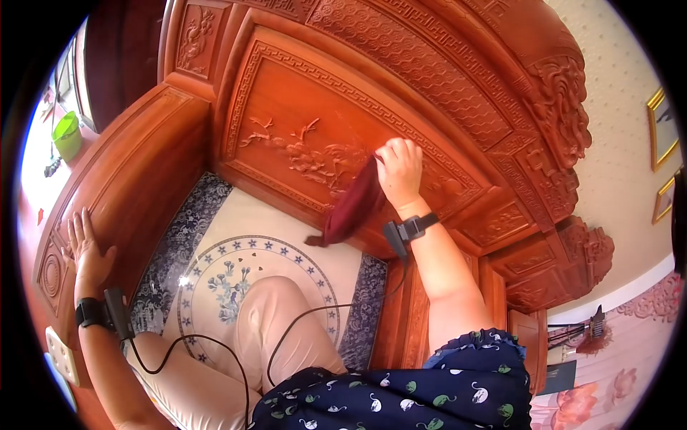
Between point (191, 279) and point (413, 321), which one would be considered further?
point (413, 321)

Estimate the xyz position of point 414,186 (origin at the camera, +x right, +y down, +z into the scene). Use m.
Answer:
(0.101, -0.064, 0.362)

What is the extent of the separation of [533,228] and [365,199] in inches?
18.99

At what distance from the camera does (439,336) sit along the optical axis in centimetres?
26.9

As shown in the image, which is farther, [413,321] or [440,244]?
[413,321]

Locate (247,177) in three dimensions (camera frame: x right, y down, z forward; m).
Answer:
(-0.279, -0.119, 0.512)

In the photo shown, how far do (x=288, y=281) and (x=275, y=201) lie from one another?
0.232 meters

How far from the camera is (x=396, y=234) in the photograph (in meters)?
0.386

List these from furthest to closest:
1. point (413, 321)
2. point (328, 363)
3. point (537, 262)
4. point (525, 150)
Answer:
point (537, 262), point (413, 321), point (328, 363), point (525, 150)

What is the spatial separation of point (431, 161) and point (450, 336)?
0.995ft

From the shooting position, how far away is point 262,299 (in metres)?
0.382

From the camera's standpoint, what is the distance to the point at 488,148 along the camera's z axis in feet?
1.091

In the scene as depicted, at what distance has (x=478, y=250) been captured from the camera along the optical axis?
1.971 feet

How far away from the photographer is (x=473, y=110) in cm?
28.0

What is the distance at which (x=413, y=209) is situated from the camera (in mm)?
365

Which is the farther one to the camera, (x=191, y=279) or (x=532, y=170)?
(x=191, y=279)

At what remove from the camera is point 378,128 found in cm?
35.5

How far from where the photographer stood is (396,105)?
317mm

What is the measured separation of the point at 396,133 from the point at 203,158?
0.517 m

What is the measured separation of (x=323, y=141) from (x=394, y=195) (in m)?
0.169

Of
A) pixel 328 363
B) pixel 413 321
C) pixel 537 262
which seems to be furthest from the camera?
pixel 537 262

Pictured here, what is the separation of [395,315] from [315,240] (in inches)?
12.42

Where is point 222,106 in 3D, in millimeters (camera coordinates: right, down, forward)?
(-267, -236, 337)
